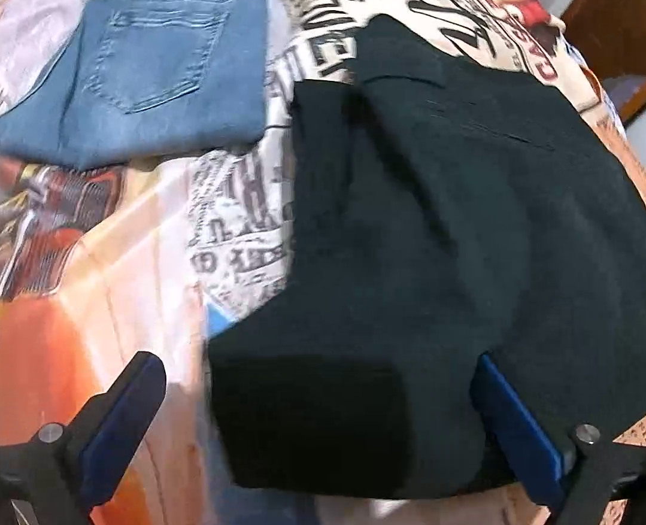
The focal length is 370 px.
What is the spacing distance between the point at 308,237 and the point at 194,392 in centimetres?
8.7

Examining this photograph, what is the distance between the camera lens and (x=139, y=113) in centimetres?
23.1

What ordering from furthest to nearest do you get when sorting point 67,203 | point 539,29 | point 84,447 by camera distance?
point 539,29
point 67,203
point 84,447

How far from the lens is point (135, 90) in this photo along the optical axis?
0.781 ft

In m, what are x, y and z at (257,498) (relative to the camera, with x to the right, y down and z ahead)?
(-0.024, 0.090, 0.117)

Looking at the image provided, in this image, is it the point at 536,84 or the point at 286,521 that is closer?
the point at 286,521

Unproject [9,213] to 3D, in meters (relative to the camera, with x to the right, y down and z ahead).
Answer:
(-0.213, -0.031, 0.180)

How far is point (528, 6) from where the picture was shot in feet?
1.186

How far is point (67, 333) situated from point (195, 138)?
149mm

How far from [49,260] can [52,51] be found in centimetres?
22.2

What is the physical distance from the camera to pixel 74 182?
8.20 inches

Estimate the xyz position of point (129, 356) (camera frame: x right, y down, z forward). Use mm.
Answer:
(-100, 49, 167)

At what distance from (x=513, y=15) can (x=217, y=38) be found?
389 mm

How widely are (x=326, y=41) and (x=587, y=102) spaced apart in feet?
1.147

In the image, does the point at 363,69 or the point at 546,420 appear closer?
the point at 546,420

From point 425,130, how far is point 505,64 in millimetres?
232

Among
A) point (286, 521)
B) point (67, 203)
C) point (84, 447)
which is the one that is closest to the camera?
point (84, 447)

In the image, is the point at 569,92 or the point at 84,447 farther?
the point at 569,92

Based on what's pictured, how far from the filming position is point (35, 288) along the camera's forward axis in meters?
0.178

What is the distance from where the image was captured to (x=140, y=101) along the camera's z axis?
0.234m

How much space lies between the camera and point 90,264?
0.626 feet

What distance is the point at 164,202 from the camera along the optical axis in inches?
8.57

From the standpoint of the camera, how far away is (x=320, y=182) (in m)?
0.167
